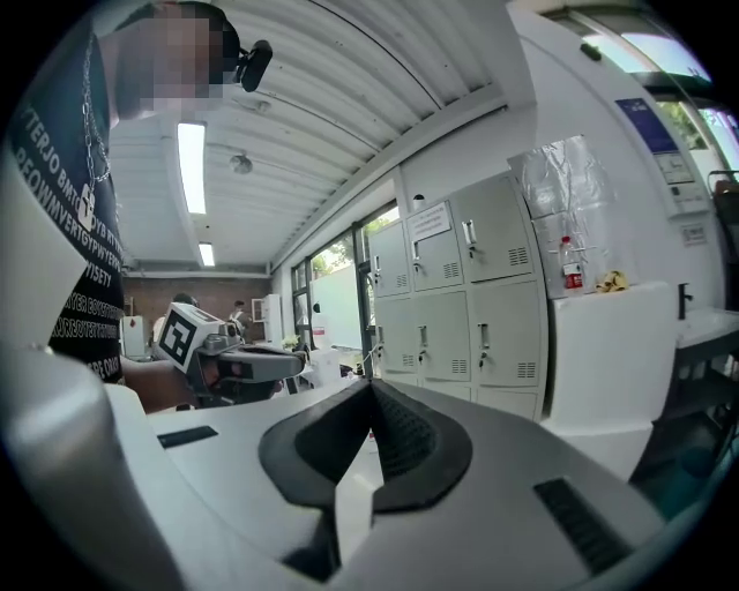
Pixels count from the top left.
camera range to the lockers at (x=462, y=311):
0.729 metres.
